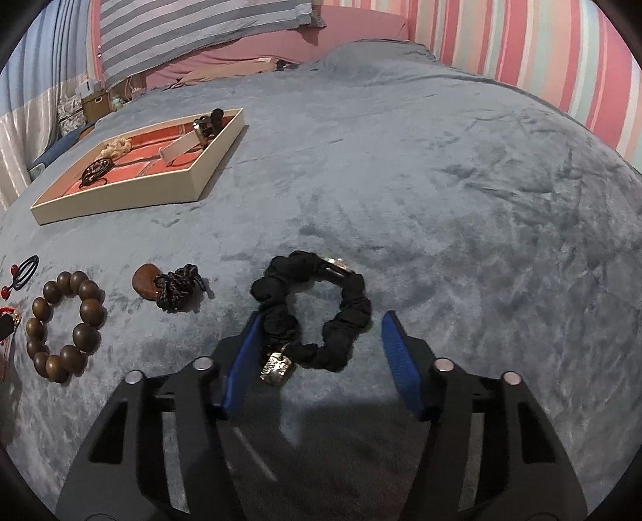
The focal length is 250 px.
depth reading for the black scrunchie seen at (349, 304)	5.0 inches
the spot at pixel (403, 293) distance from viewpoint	5.6 inches
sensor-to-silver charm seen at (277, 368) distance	4.2 inches
